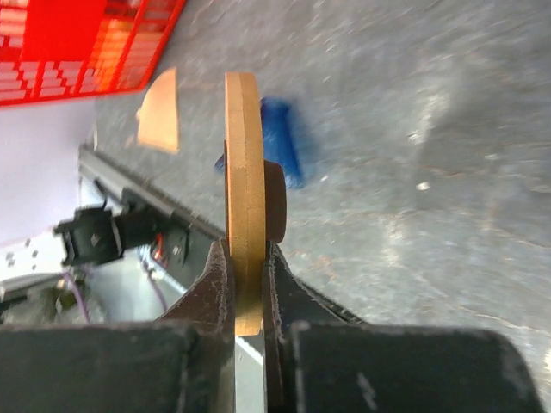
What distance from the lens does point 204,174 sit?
51.0 centimetres

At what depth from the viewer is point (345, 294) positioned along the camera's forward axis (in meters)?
0.39

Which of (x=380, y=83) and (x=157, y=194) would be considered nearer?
(x=380, y=83)

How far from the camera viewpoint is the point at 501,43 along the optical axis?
0.27 meters

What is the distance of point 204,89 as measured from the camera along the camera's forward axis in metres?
0.48

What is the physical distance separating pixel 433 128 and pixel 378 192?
0.07 meters

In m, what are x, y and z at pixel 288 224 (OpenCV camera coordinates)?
(0.015, 0.020, 0.425)

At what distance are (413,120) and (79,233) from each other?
1.443ft

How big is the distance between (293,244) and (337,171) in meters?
0.10

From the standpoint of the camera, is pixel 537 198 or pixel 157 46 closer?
pixel 537 198

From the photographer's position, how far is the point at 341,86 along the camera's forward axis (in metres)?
0.35

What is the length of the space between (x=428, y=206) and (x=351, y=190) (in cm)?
7.3

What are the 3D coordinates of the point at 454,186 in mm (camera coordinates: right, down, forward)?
(142, -16, 303)

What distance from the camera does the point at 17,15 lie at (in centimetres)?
35.4

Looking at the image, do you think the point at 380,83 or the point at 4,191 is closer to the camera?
the point at 380,83

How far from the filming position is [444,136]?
30.0 cm

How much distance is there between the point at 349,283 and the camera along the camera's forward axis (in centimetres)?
38.5
